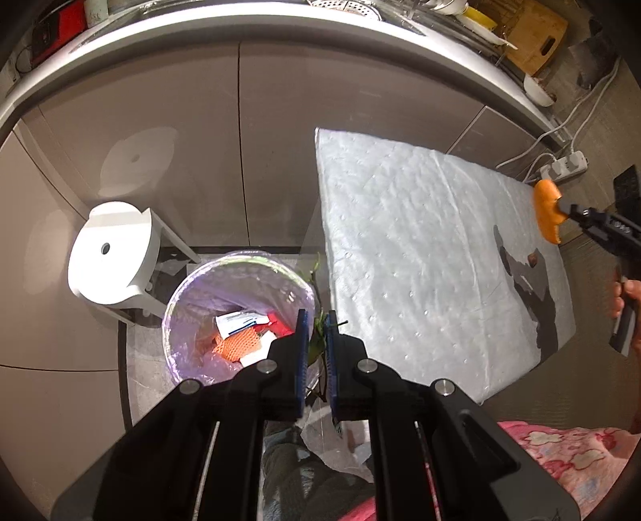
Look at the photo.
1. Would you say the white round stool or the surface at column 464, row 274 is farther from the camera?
The white round stool
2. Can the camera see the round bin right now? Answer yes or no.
Yes
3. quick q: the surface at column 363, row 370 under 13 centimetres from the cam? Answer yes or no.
Yes
